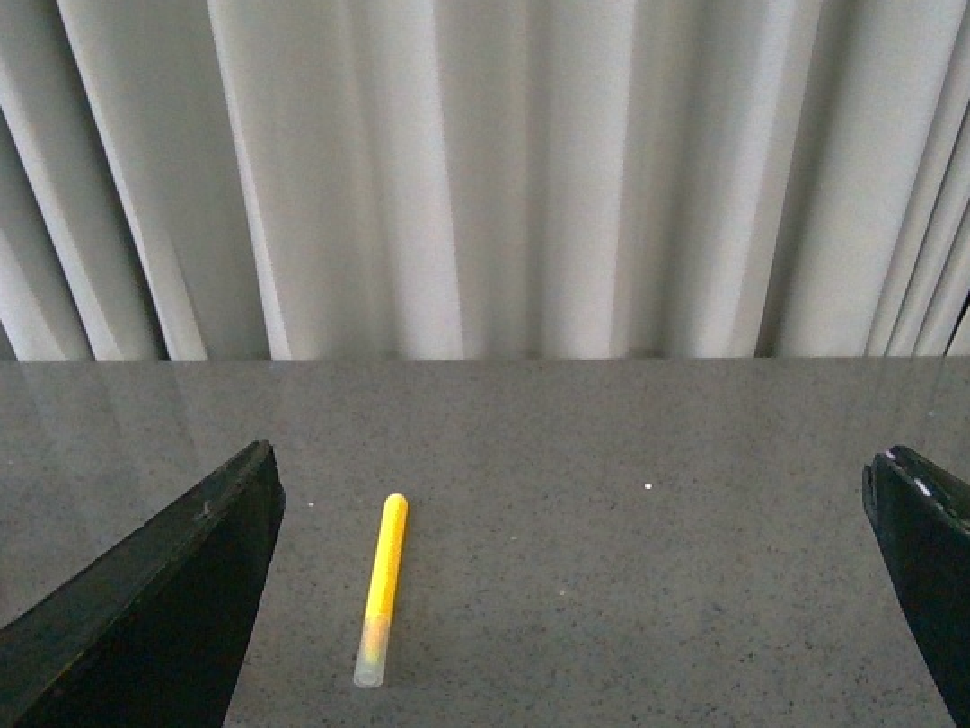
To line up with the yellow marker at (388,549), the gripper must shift left.
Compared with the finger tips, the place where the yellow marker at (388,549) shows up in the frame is lower.
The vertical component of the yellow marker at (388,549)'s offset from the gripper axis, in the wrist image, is 30 cm down.
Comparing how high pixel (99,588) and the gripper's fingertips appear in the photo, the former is lower.
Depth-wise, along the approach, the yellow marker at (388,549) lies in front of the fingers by 24 cm.
